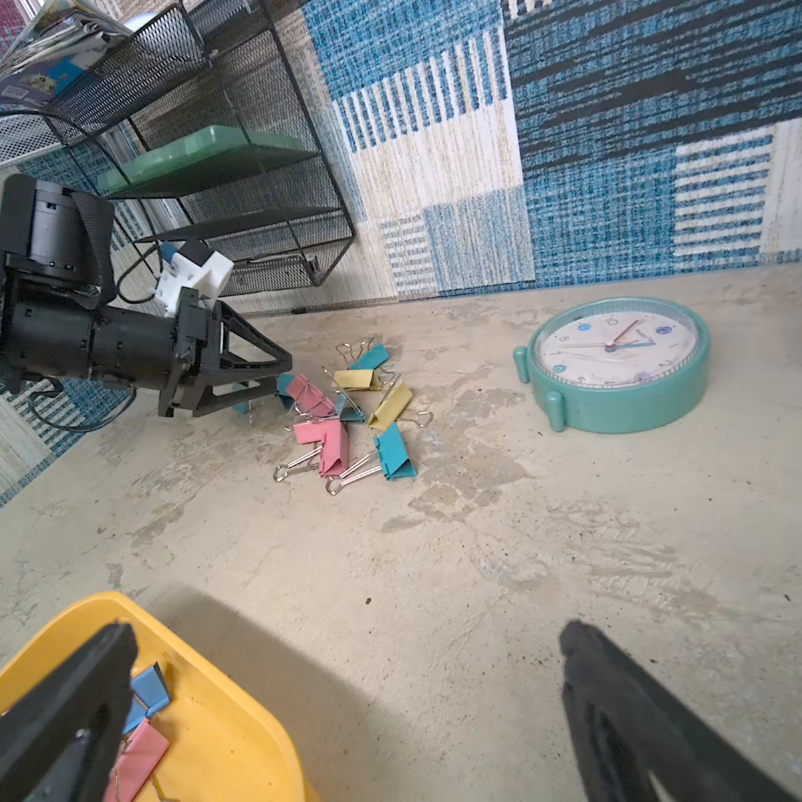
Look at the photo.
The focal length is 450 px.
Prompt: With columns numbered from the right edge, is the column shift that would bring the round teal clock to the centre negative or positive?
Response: Positive

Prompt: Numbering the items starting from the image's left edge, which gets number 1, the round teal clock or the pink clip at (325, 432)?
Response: The pink clip

